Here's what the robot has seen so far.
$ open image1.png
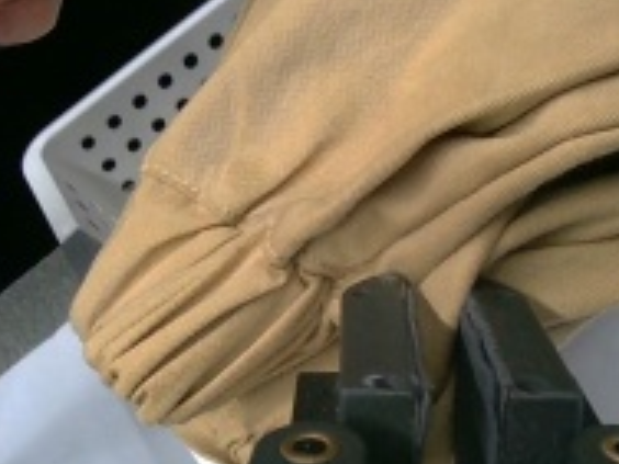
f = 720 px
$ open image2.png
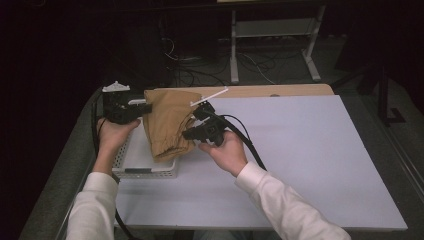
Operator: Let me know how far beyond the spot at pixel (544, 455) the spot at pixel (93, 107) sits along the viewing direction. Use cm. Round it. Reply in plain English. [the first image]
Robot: The gap is 25 centimetres.
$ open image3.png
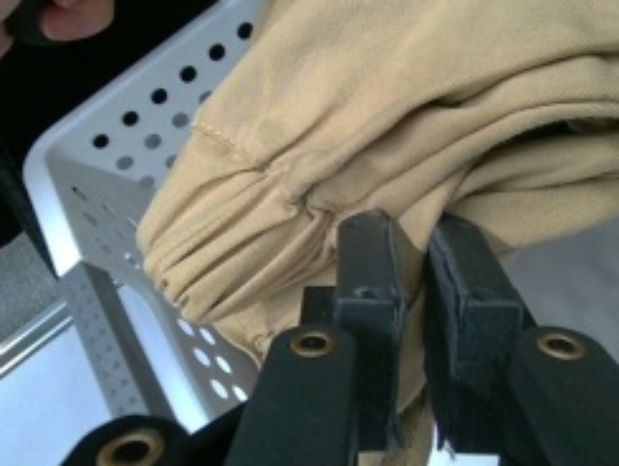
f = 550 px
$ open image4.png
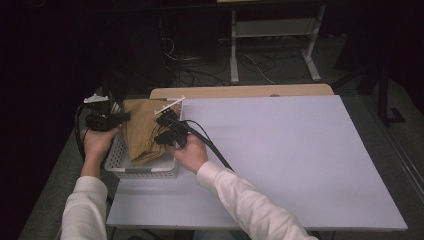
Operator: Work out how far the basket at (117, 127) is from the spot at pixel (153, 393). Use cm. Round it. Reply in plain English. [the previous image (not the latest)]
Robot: It's about 11 centimetres.
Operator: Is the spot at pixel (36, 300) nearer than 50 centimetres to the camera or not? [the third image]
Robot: No
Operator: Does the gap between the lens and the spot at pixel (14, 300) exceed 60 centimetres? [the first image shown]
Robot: Yes
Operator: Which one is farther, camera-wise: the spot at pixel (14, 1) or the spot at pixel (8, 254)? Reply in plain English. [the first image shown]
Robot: It's the spot at pixel (8, 254).
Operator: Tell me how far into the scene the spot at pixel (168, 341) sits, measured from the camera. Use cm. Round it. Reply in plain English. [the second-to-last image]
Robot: Maybe 20 centimetres.
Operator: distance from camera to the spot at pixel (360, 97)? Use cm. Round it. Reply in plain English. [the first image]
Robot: Close to 10 centimetres.
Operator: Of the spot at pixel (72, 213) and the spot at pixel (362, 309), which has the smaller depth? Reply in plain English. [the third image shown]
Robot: The spot at pixel (362, 309) is the nearer one.
